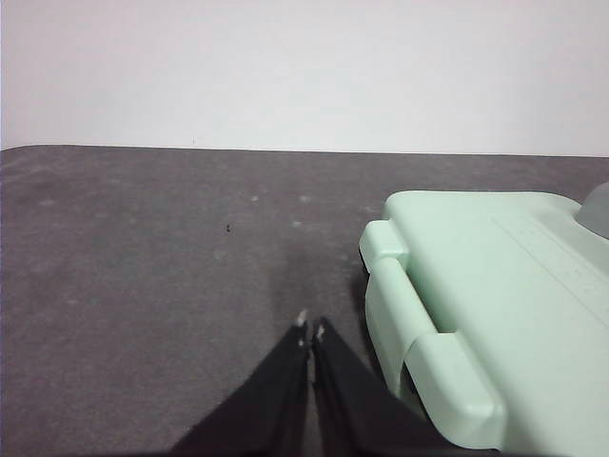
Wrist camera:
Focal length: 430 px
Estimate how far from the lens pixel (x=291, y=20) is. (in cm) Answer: About 62.7 cm.
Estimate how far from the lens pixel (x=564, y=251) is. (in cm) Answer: About 27.7 cm.
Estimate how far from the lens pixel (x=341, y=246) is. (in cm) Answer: About 44.7 cm.
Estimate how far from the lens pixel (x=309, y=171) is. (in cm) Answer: About 63.4 cm.
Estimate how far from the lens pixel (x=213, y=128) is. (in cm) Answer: About 68.6 cm.
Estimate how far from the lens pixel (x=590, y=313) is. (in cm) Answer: About 22.1 cm.
